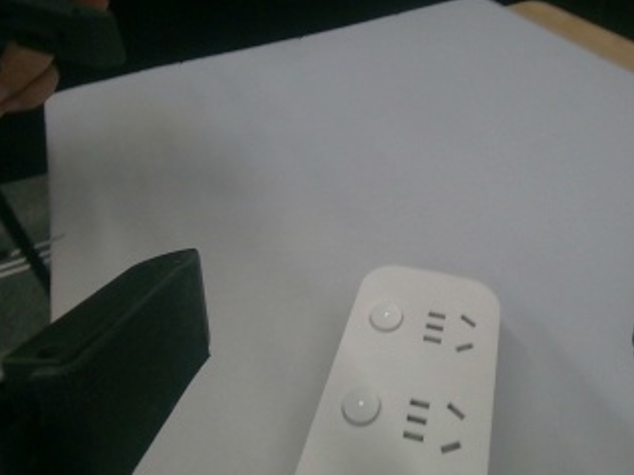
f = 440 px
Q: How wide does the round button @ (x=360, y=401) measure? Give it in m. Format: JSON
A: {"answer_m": 0.014}
